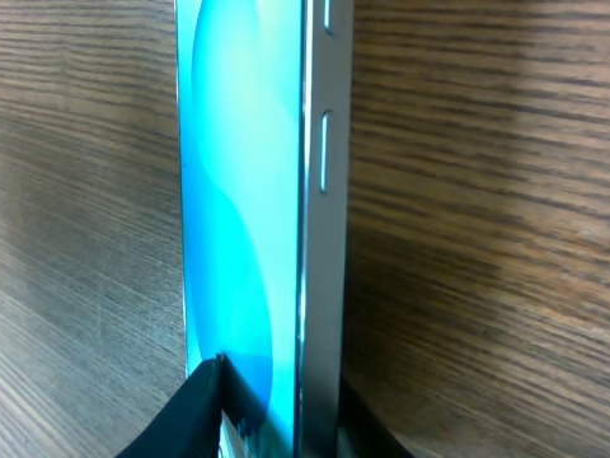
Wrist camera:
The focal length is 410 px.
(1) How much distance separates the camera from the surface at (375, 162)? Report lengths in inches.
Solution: 3.7 inches
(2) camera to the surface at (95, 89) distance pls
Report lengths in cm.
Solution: 13.5 centimetres
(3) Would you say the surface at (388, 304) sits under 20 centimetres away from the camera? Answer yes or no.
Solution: yes
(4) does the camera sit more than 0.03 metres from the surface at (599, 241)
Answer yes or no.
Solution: yes
